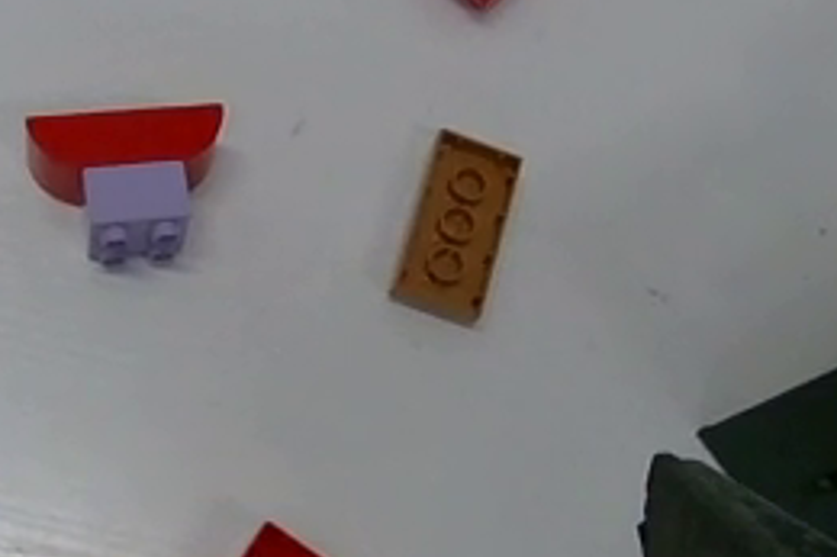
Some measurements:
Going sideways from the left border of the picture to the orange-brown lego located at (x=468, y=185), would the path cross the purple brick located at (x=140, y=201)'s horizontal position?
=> yes
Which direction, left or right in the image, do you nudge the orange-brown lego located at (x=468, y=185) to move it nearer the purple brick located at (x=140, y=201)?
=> left
